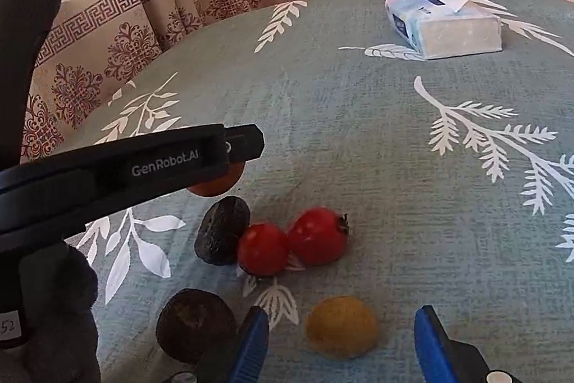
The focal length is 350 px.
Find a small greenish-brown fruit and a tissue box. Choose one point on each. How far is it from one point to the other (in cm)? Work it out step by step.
Small greenish-brown fruit: pixel (340, 330), depth: about 13.2 cm
Tissue box: pixel (437, 30), depth: about 28.1 cm
Difference across the image: about 24.6 cm
Depth difference = 28.1 - 13.2 = 14.9 cm
Distance = sqrt(difference across the image^2 + depth difference^2) = sqrt(24.6^2 + 14.9^2) = 28.8 cm
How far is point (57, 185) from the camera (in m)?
0.064
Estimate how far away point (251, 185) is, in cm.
23.2
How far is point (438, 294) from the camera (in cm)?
15.2
